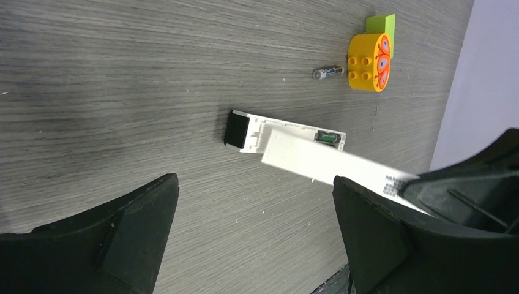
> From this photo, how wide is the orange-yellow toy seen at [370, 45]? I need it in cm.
4.9
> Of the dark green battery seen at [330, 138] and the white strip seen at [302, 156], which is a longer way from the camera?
dark green battery
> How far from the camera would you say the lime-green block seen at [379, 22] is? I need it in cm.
29.6
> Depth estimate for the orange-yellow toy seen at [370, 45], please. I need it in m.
0.279
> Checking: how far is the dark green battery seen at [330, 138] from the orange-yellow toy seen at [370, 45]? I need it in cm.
10.9
